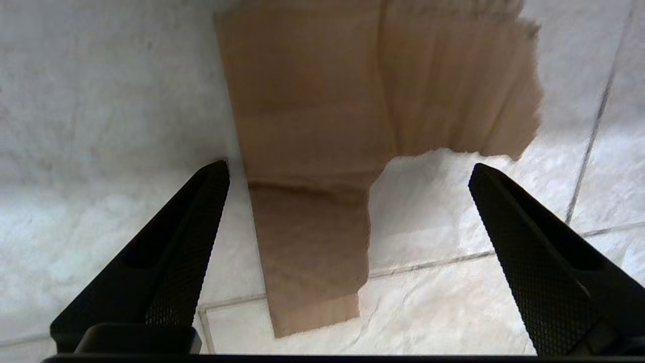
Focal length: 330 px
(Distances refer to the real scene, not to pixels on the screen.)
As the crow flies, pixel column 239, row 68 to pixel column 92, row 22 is 2 inches.
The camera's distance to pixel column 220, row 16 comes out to 5 inches.
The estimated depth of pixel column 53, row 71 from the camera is 5 inches.
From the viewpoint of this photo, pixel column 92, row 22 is 5 inches away.
